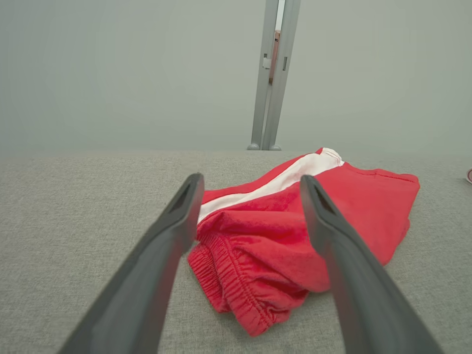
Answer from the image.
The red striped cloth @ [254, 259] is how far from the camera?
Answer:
Depth: 17.0 cm.
